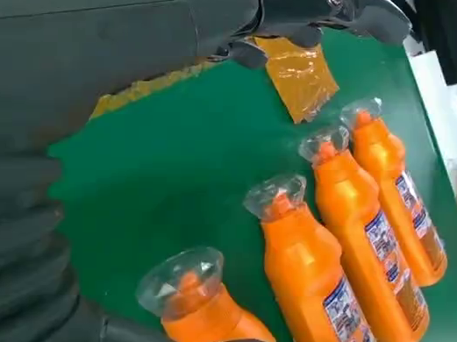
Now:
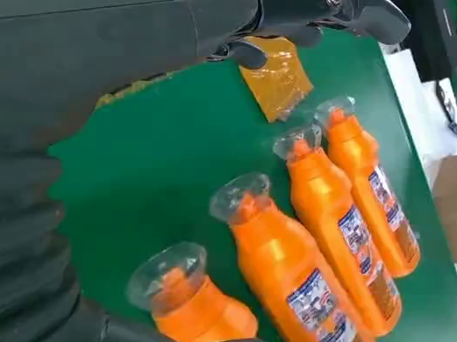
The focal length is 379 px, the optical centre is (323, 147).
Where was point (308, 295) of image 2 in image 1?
[340, 301]
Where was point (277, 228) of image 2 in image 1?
[307, 229]
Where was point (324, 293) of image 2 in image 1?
[352, 301]
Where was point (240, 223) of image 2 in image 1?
[267, 225]
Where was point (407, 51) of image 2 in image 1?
[432, 53]
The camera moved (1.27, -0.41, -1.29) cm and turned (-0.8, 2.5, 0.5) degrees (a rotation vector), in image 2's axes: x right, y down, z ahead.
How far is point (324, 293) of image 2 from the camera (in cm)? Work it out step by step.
Same point in image 1: (352, 301)
Lens distortion: small
Without the rotation = (352, 301) rotated by (0.8, -2.5, -0.5) degrees = (337, 294)
Parallax in x = 337 - 324 = 13 px
Pixels from centre = 337 - 323 = 14 px
Depth = (focal length * move right - pixels from centre * move ahead) / parallax = (379 * 1.27 - 14 * (-1.29)) / 13 = (481.33 - (-18.06)) / 13 = 499.39 / 13 = 38.4 cm
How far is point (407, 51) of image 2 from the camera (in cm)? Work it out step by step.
Same point in image 1: (432, 53)
Lens distortion: small
Without the rotation = (432, 53) rotated by (0.8, -2.5, -0.5) degrees = (414, 48)
Parallax in x = 414 - 407 = 7 px, too small to triangulate
Estimated depth ≈ 96.7 cm
